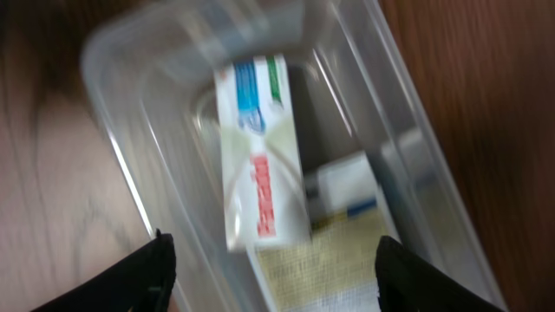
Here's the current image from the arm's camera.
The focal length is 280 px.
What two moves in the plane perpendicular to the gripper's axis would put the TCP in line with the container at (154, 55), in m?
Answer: Left by 0.096 m; up by 0.051 m
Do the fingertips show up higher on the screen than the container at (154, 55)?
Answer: No
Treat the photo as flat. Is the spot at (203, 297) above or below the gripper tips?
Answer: Below
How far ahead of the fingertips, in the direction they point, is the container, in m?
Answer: 0.162 m
